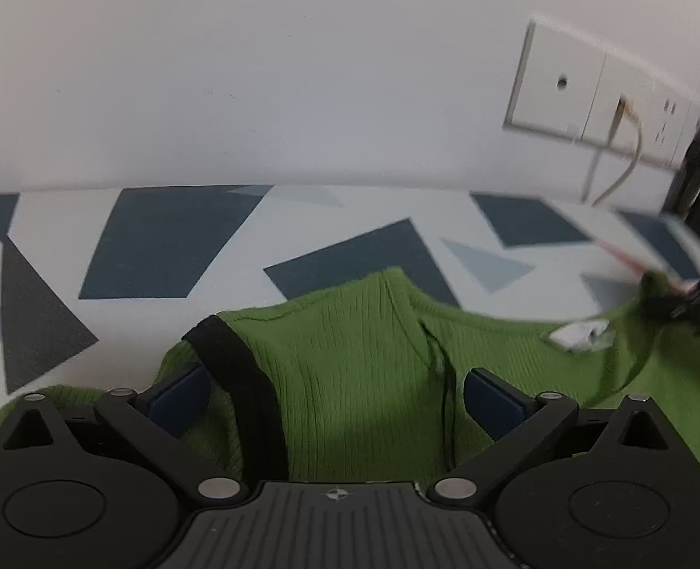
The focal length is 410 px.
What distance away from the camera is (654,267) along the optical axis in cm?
28.7

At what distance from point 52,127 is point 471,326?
0.317 meters

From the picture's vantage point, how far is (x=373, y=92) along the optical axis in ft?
0.873

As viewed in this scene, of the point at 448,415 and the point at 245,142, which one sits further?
the point at 245,142

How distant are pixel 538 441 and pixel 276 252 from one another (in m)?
0.182

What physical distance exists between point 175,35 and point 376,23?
13.6cm

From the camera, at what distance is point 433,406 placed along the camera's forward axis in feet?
0.522

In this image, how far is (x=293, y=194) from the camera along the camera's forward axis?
0.915 ft

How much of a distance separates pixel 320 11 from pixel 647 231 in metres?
0.375

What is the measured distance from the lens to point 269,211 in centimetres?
25.9

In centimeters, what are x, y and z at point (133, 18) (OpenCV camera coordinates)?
(-14.1, -17.4, 19.4)

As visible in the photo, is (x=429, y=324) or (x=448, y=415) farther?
(x=429, y=324)

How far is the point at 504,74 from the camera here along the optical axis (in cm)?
26.9

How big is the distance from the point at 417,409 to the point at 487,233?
6.49 inches

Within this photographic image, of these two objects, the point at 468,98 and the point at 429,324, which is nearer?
the point at 429,324

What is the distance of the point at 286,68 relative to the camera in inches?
9.59

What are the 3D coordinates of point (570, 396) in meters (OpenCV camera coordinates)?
(0.110, 0.056, 0.174)

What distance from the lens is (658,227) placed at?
1.166ft

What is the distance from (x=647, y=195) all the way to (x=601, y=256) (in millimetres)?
203

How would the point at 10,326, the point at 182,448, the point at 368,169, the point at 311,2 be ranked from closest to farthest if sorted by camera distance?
the point at 182,448
the point at 10,326
the point at 311,2
the point at 368,169

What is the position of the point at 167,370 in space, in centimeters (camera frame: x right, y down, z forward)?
(-7.2, 3.5, 14.7)

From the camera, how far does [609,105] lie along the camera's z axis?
0.294 m

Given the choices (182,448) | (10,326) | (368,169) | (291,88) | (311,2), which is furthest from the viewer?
(368,169)
